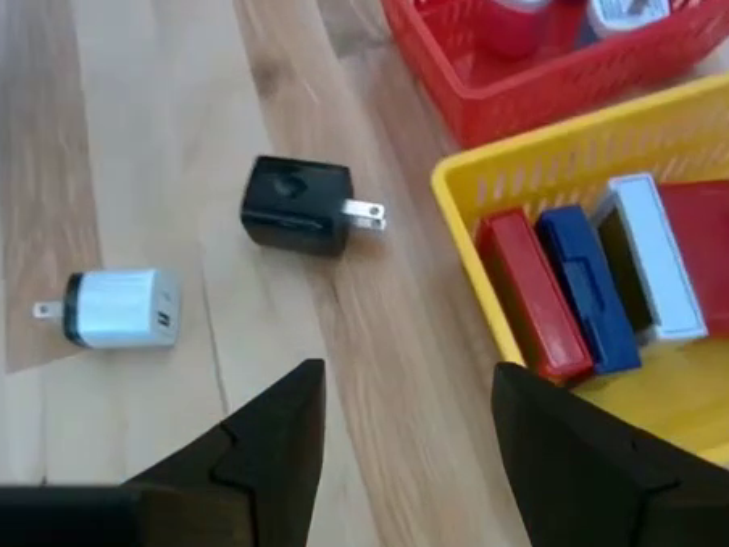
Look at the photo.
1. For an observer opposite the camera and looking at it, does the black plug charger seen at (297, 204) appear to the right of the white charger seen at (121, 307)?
no
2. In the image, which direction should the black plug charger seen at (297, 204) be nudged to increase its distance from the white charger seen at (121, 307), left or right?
right
